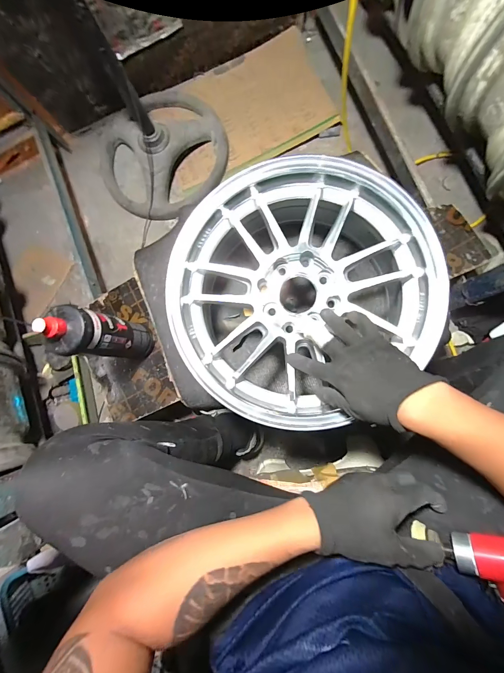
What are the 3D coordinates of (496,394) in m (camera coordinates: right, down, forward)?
(0.284, 0.067, 0.326)

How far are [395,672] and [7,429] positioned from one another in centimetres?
69.2

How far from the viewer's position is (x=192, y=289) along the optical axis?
476mm

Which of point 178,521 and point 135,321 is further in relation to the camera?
point 135,321

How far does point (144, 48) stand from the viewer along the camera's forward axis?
80.8cm

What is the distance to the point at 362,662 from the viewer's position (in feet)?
0.799

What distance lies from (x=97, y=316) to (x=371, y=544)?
1.631 ft

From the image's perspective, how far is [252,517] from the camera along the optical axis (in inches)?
12.65

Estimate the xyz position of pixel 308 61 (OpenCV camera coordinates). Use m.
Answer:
(0.178, -0.873, 0.892)

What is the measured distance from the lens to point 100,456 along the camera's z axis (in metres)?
0.346

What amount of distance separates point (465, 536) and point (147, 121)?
107.8cm

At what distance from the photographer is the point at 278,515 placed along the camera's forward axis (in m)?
0.318

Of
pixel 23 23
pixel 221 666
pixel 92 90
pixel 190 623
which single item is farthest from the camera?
pixel 92 90

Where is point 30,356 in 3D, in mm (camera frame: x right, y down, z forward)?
(-663, 59, 840)

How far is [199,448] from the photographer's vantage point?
51.1cm

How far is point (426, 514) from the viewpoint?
0.354 m

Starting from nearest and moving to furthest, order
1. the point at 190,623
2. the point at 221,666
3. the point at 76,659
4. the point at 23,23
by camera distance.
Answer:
the point at 76,659 < the point at 190,623 < the point at 221,666 < the point at 23,23

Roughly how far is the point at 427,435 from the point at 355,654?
0.669 ft

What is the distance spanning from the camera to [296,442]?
74.6cm

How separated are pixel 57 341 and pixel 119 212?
0.624m

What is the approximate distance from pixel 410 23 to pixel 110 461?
941 mm

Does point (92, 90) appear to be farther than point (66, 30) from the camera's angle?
Yes

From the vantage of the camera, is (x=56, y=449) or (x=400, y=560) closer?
(x=400, y=560)
